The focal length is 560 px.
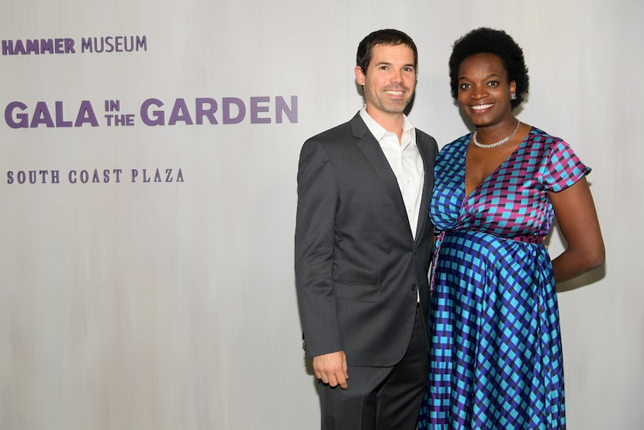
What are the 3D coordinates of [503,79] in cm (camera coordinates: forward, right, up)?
(191, 61, 46)

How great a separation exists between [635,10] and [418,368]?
5.86ft

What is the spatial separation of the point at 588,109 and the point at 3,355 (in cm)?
296

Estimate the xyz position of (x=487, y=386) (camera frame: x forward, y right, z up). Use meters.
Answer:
(1.80, 0.53, -0.55)

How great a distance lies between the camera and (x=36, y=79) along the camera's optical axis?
2.64 meters

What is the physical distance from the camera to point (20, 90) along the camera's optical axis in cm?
265

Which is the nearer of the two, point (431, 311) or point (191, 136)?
point (431, 311)

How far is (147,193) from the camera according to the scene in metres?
2.63

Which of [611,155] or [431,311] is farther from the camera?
[611,155]

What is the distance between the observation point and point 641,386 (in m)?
2.55

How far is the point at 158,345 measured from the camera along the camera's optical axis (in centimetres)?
268

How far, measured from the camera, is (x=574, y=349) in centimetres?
257

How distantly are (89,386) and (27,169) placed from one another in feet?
3.54

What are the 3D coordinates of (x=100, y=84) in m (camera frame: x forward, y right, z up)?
(2.61, -1.02, 0.60)

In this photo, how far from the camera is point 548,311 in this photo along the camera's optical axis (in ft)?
5.98

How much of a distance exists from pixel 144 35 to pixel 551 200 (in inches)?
74.0

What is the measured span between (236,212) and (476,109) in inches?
47.2

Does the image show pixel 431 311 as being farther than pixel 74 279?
No

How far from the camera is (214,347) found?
8.71 ft

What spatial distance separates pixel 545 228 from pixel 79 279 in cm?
208

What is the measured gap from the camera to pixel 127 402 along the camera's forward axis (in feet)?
8.92
